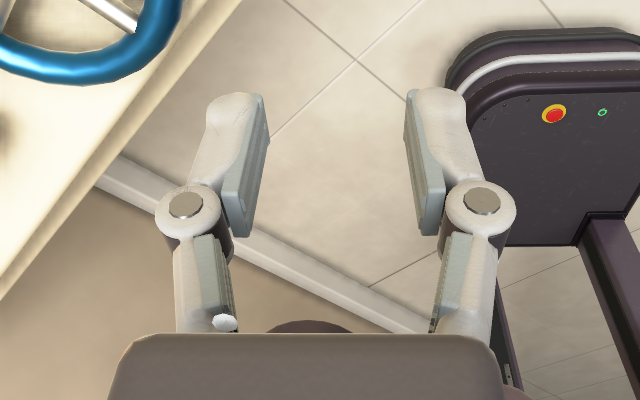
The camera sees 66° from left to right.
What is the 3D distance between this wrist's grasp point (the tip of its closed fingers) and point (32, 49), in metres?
0.18

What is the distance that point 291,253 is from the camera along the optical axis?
1845 millimetres

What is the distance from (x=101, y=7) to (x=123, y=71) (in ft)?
0.10

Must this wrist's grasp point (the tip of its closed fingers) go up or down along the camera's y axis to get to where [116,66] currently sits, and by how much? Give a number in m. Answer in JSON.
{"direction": "up", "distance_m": 0.047}

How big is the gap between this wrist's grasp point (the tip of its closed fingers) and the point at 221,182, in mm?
30

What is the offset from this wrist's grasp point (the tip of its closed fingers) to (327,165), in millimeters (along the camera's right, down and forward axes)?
(20, -94, 1432)

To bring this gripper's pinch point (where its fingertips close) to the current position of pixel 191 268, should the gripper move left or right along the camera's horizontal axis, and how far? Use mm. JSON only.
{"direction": "left", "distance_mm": 26}

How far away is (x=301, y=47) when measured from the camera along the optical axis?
1.25 metres

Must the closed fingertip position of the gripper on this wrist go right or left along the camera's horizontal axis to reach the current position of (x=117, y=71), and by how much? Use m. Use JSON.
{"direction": "left", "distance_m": 0.097}

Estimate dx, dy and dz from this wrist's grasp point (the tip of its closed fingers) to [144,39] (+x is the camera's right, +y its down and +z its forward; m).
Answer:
(-0.080, -0.056, 0.096)

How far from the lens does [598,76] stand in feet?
3.25

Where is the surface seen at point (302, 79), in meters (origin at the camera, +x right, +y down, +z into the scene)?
(-0.047, -0.320, 1.318)

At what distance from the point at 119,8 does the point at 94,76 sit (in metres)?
0.04

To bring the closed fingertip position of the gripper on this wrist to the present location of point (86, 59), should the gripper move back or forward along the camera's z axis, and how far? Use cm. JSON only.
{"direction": "forward", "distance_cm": 10.9}

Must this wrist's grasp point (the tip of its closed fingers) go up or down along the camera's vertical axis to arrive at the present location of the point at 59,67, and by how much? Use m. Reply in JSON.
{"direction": "up", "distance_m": 0.047}

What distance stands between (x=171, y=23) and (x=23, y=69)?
0.253ft

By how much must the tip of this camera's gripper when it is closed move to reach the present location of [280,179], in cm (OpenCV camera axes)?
(-13.2, -5.2, 148.6)

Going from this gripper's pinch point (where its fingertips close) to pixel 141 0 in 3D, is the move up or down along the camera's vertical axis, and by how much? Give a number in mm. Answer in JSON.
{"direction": "up", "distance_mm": 79}

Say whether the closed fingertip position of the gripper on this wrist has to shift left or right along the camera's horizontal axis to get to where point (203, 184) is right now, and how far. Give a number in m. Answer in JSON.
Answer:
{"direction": "left", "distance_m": 0.027}

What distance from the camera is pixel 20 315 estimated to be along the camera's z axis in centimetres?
119.0
